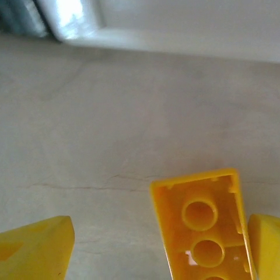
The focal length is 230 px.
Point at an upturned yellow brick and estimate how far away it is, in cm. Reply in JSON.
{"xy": [202, 228], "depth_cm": 8.9}
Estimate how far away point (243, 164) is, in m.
0.10
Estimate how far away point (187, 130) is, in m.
0.10
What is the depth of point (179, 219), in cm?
9.7
